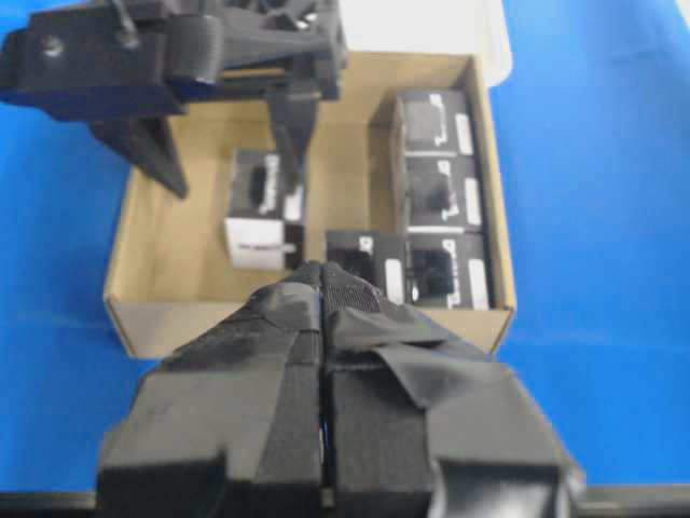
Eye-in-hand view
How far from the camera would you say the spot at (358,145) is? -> ~50.5 cm.
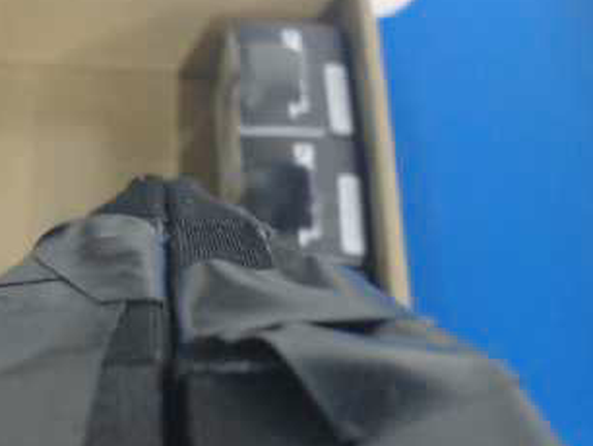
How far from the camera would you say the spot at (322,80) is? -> ~49.0 cm.
